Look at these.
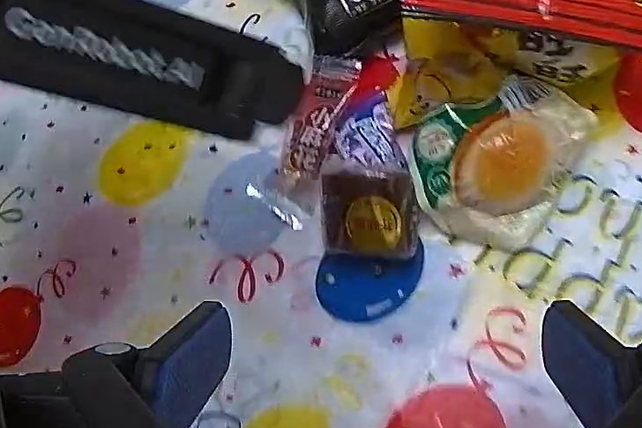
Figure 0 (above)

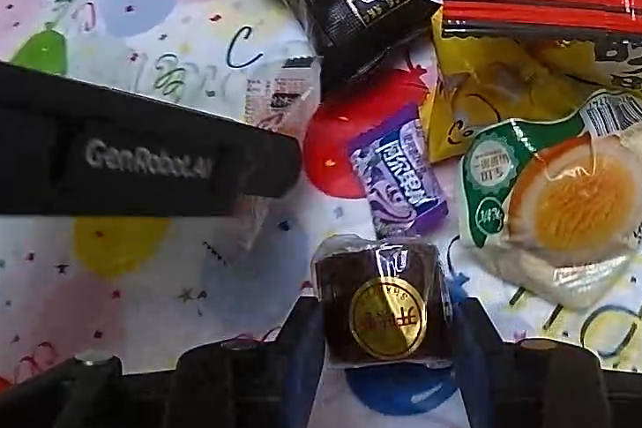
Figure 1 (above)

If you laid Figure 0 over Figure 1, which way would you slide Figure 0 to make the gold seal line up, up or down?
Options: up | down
down
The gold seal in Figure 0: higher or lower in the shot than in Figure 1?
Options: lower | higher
higher
